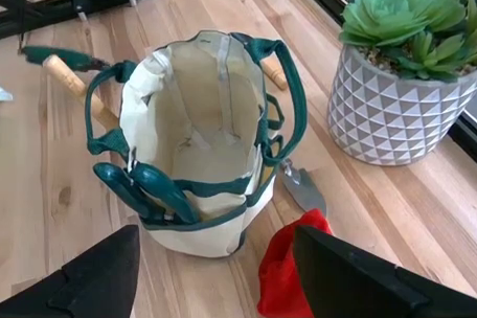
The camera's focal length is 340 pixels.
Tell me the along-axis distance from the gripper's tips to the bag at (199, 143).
34.4 centimeters

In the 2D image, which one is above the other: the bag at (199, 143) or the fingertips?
The bag at (199, 143)

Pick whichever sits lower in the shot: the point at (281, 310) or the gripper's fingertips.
The point at (281, 310)

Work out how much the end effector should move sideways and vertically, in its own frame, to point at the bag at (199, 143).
Left 0.1 centimeters and down 6.0 centimeters

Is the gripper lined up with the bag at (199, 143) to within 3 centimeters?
No

